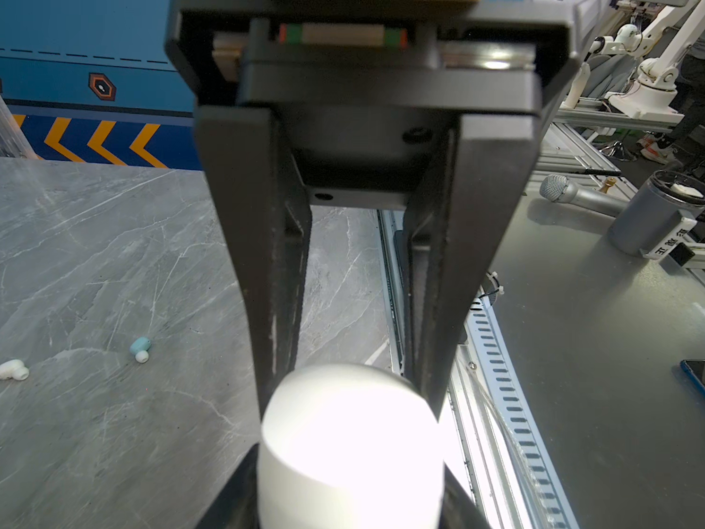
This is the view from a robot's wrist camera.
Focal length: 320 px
If the white earbud seen at column 12, row 369 were moved slightly leftward in the frame, would it get farther from the pale blue earbud seen at column 139, row 348 in the image?
yes
A person stands across from the camera looking straight at it. To that person, is the pale blue earbud seen at column 139, row 348 on the right or left side of the white earbud seen at column 12, row 369?
left
